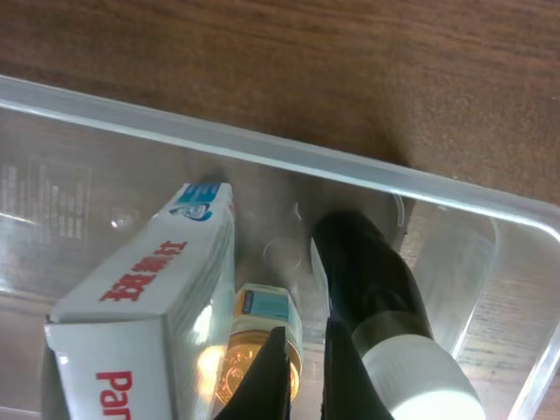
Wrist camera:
Estimate how far the spot at <225, 138> lies from the spot at <473, 302> in the physical scene. Answer in centimeters. Somewhere around 16.5 centimetres.
How far away does the spot at <198, 34> sit from the point where this was shot in centimeters? Around 17.4 centimetres.
camera to the spot at <328, 50> distance pls
Answer in centimeters. Around 17.5 centimetres.
Need depth of the spot at <443, 237> from the camera. Answer in centimeters. The depth is 20.1 centimetres.
Checking: how far is the spot at <225, 138> from my camera right now in centimeters? Looks like 18.7 centimetres.
What's the distance to the spot at <386, 349> from the camera position in centimeters? Somewhere near 10.2 centimetres.
At what distance from the camera does the spot at <319, 315> appear in centimeters? Approximately 21.5 centimetres.
